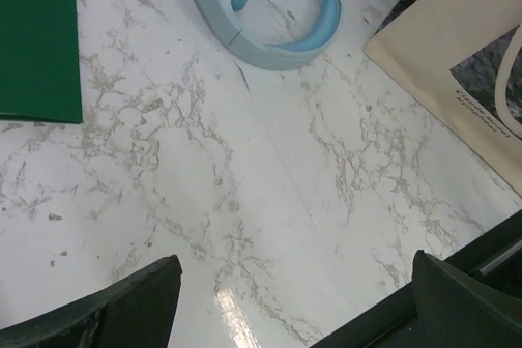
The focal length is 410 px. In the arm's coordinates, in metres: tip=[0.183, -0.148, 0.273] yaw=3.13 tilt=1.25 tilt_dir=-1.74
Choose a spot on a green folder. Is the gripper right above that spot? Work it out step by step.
Green folder: pixel (20, 50)
Going straight down, the gripper lands at: (180, 318)
Gap right in the image ~ -0.169 m
Gap up in the image ~ 0.231 m
Image right, in the arm's axes = (cos(yaw), sin(yaw)) = (cos(3.13), sin(3.13)) = (-1.000, 0.012)
Image up, in the arm's axes = (-sin(yaw), cos(yaw)) = (-0.012, -1.000)
Move = gap right * image right + gap up * image up = -0.169 * (-1.000, 0.012) + 0.231 * (-0.012, -1.000) = (0.166, -0.233) m
Goal = tip + move = (0.183, -0.148) + (0.166, -0.233) = (0.349, -0.381) m
Length of the move = sqrt(0.166**2 + (-0.233)**2) = 0.286 m
Lined up (within 0.02 m)? 0.286 >= 0.02, so no
